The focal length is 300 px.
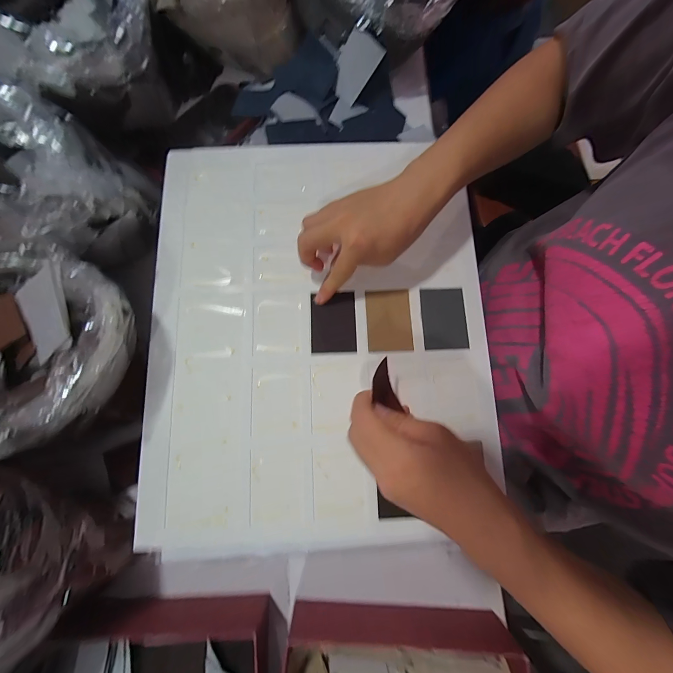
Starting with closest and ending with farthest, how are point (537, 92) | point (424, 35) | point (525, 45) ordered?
point (537, 92) → point (424, 35) → point (525, 45)

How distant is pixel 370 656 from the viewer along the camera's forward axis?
0.258 m

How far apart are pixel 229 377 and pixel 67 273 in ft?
0.529

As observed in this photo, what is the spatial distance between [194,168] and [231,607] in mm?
472

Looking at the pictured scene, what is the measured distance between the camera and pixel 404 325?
1.055ft

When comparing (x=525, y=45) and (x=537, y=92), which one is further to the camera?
(x=525, y=45)

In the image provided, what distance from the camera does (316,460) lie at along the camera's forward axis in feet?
0.969

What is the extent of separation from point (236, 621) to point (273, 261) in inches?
13.53

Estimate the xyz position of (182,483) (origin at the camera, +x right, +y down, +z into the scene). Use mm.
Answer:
(-147, 140, 287)

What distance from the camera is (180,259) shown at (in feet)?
1.087

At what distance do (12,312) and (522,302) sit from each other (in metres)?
0.469

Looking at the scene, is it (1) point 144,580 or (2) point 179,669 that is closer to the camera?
(2) point 179,669

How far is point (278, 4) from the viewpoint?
377 millimetres

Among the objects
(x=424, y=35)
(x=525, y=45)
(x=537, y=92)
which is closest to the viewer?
(x=537, y=92)

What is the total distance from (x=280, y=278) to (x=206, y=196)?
0.138 meters

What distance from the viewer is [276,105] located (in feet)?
1.232

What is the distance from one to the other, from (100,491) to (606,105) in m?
0.613

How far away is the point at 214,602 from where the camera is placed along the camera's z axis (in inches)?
11.89

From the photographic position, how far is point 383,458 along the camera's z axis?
21.0 centimetres

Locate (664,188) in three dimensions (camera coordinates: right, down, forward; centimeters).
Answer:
(19.6, -8.8, 18.0)

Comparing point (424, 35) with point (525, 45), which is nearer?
point (424, 35)

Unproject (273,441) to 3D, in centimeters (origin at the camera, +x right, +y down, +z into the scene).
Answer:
(-6.2, 10.3, 29.5)

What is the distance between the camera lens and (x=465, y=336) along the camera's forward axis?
320 millimetres
